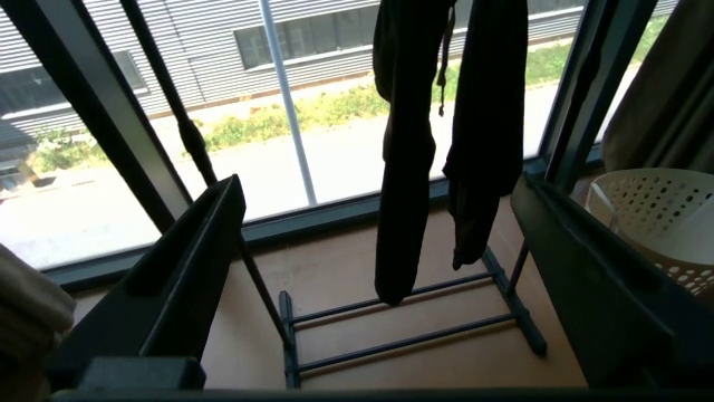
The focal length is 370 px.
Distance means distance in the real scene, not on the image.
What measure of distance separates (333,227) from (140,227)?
0.699m

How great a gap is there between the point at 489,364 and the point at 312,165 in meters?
0.911

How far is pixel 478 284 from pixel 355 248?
0.468 meters

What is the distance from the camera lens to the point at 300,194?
1491 millimetres

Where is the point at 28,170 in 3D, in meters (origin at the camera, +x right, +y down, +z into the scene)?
(-0.928, -0.081, 1.020)

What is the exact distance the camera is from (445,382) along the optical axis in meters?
1.037

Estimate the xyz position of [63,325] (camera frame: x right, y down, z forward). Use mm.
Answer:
(-938, 410, 1150)

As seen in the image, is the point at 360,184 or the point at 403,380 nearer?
the point at 403,380

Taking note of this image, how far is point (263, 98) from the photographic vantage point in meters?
1.180

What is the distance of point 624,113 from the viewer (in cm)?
127.5

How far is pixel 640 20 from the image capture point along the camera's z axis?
990 mm

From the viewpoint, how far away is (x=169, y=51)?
1020 millimetres

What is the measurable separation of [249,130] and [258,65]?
233 mm

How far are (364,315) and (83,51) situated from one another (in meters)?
1.075

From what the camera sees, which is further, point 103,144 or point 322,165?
point 322,165

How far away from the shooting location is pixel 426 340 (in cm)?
112.3

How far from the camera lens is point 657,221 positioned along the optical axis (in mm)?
1201

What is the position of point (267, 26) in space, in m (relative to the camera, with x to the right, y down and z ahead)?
(-0.247, -0.496, 1.032)

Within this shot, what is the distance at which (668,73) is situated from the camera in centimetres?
106.5

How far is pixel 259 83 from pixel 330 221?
59.8 cm
